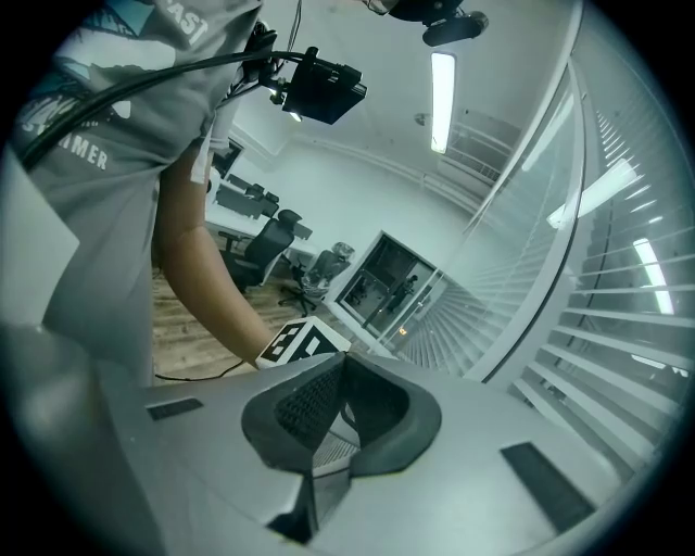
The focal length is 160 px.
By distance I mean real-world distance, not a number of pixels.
Work out how far the spot at pixel [278, 281] is from the spot at pixel [332, 175]. A rough figure will do.
approx 2.8 metres
closest to cam between the spot at pixel [329, 277] and the spot at pixel [332, 175]?
Should be the spot at pixel [329, 277].
What's the z-distance of the spot at pixel [313, 187] from the camera? A rough figure will do.
About 3.8 metres from the camera.
Is the spot at pixel [341, 193] more than 1.8 metres from where the picture was taken? Reply YES or NO.
YES.
Determine whether the spot at pixel [362, 303] is positioned at a distance of less than 6.8 metres from the camera. Reply YES or NO.
YES.
distance the spot at pixel [379, 333] and the spot at pixel [362, 303]
A rough figure will do.
Roughly 0.8 metres in a straight line.
what is distance of the spot at pixel [379, 333] to the camera
A rough figure will do.
3.4 metres, roughly.
